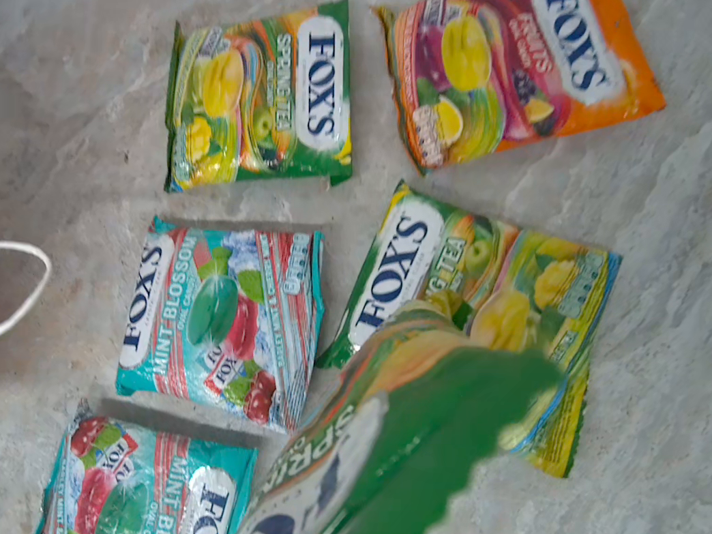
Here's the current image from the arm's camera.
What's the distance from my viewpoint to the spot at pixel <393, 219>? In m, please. I'd estimate 0.326m.
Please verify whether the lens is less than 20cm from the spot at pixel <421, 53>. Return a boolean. False
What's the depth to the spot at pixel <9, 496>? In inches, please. It's about 11.6in away.
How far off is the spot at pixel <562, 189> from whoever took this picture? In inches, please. Approximately 14.2in.
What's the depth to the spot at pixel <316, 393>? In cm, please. Somewhere near 31.8cm.
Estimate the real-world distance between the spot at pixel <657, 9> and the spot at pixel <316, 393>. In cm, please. 34.3cm or so.
